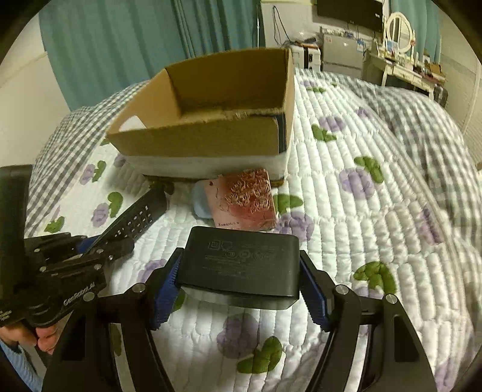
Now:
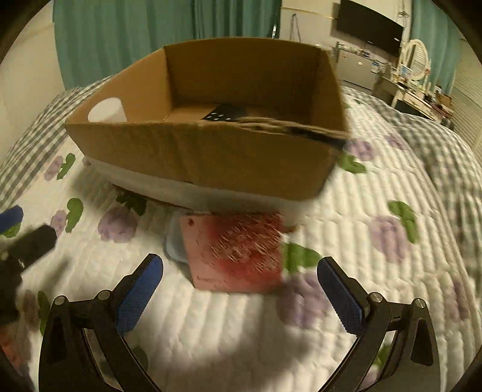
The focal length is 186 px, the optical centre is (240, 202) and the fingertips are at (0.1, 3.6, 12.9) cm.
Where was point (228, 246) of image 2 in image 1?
[236, 196]
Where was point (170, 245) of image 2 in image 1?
[198, 205]
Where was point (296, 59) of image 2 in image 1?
[268, 62]
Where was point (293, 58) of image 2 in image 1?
[265, 62]
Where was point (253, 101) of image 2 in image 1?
[239, 98]
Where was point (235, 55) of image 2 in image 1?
[221, 67]
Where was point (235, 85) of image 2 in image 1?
[225, 87]
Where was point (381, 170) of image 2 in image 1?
[349, 136]
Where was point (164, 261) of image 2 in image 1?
[194, 220]
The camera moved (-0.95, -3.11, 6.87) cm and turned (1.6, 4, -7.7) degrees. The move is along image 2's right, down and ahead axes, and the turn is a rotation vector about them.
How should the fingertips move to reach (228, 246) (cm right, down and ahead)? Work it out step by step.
In image 1: (236, 196)
Lens distortion: small
Without the rotation = (236, 196) rotated by (-1.6, -4, 7.7) degrees = (224, 200)
Parallax in y = 200 - 246 = -46 px
Pixels from centre = 200 - 202 = -2 px
Depth = (focal length * move down - pixels from centre * move ahead) / parallax = (186 * (-3.11) - (-2) * 6.87) / (-46) = (-578.46 - (-13.74)) / (-46) = -564.72 / (-46) = 12.3 cm
Right of the camera = (x - centre x) * depth / focal length = (228 - 240) * 12.3 / 186 = -0.8 cm
Down from the camera = (y - centre y) * depth / focal length = (246 - 202) * 12.3 / 186 = 2.9 cm
Offset = (right, down, depth) - fingertips = (-0.8, 2.9, 12.3) - (0.1, 3.6, 12.9) = (-0.9, -0.7, -0.6) cm
Between the fingers? yes
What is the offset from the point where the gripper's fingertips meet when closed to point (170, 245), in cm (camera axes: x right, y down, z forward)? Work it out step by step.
In image 1: (198, 205)
Lens distortion: too large to triangulate
Estimated depth ~ 13.9 cm
Right of the camera ~ -5.6 cm
Down from the camera ~ 3.5 cm
Offset = (right, down, depth) - fingertips = (-5.6, 3.5, 13.9) - (0.1, 3.6, 12.9) = (-5.7, -0.1, 1.0) cm
Between the fingers? no
